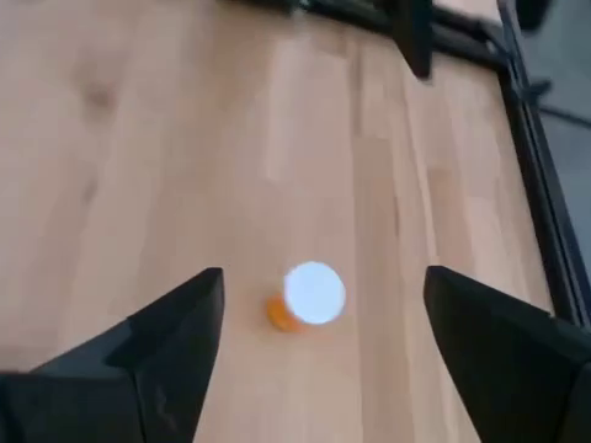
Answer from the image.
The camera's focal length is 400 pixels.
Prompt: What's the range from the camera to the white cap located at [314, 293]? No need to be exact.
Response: 29 centimetres

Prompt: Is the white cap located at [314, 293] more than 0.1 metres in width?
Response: nope

